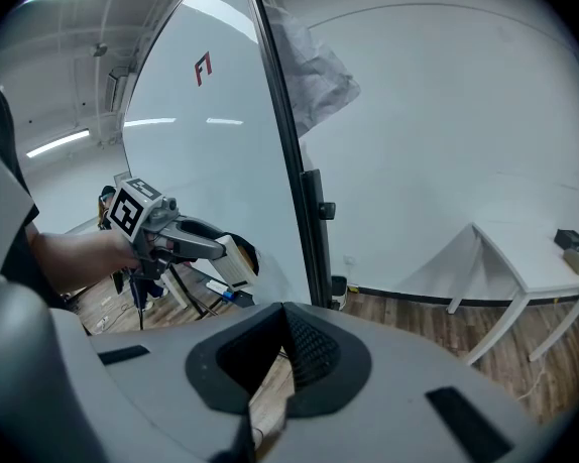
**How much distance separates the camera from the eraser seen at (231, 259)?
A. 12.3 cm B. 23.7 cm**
B

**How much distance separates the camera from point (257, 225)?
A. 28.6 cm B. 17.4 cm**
A

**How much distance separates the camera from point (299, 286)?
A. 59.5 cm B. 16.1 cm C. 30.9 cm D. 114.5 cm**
C

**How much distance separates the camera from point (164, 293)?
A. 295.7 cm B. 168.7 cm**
B

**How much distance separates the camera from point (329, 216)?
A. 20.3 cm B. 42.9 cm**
A

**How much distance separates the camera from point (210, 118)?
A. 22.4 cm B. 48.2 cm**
A

